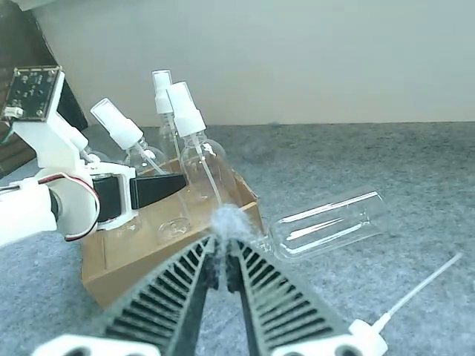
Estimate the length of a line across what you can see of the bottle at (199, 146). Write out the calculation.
True span: about 3.2 cm
Opposite edges: (181, 154), (215, 141)
Span in pixels = sqrt((215 - 181)^2 + (154 - 141)^2) = 36 px
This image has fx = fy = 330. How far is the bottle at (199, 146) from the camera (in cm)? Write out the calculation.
Distance = focal length * true span / span in pixels = 330 * 3.2 / 36 = 29.3 cm
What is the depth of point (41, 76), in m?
0.206
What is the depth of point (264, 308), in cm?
9.0
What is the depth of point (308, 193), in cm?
35.3
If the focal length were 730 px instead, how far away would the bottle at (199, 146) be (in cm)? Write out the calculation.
Distance = focal length * true span / span in pixels = 730 * 3.2 / 36 = 64.9 cm
